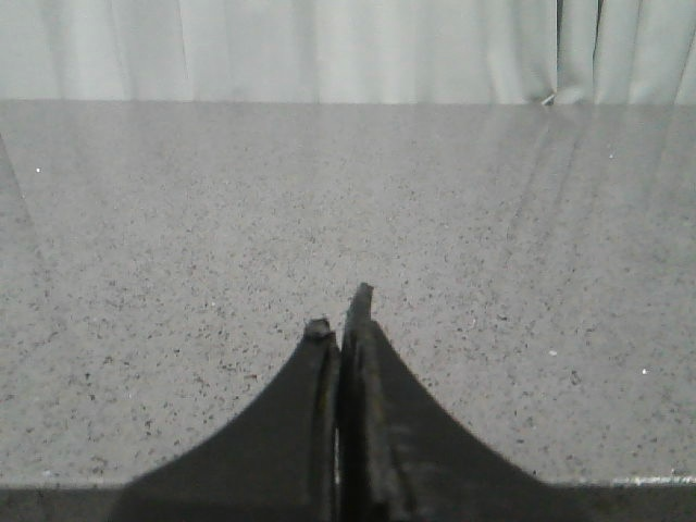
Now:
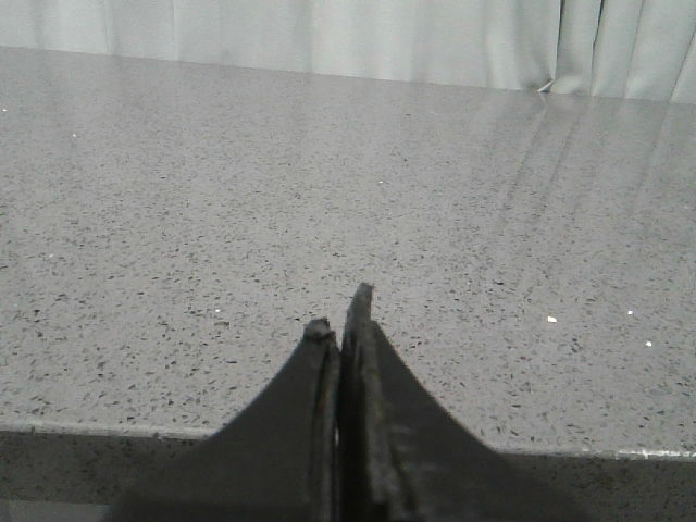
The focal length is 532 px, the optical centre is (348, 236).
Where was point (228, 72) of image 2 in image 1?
[241, 109]
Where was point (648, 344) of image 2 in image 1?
[644, 371]
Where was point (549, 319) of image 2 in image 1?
[550, 352]
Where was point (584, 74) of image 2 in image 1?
[586, 83]
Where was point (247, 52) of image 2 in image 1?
[257, 88]
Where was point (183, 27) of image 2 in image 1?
[195, 69]
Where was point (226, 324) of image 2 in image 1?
[255, 377]
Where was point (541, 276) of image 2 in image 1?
[542, 308]
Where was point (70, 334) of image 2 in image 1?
[119, 396]
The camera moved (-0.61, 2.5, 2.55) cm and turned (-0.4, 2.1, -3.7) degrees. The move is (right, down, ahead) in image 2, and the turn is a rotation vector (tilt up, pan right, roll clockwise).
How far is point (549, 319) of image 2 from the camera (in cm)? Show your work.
Match in image 1: (550, 352)
Lens distortion: small
With the camera's turn undone = (550, 352) rotated by (0.4, -2.1, 3.7) degrees = (520, 359)
Disparity in y = 359 - 319 = 40 px
Pixels from centre = 359 - 236 = 123 px
Depth = (focal length * move down - pixels from centre * move ahead) / disparity = (532 * 2.5 - 123 * 2.55) / 40 = (1330 - 313.65) / 40 = 1016.35 / 40 = 25.4 cm
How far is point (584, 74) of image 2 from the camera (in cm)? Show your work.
Match in image 1: (586, 83)
Lens distortion: small
With the camera's turn undone = (586, 83) rotated by (0.4, -2.1, 3.7) degrees = (573, 96)
Disparity in y = 96 - 74 = 22 px
Pixels from centre = 96 - 236 = -140 px
Depth = (focal length * move down - pixels from centre * move ahead) / disparity = (532 * 2.5 - (-140) * 2.55) / 22 = (1330 - (-357)) / 22 = 1687 / 22 = 76.7 cm
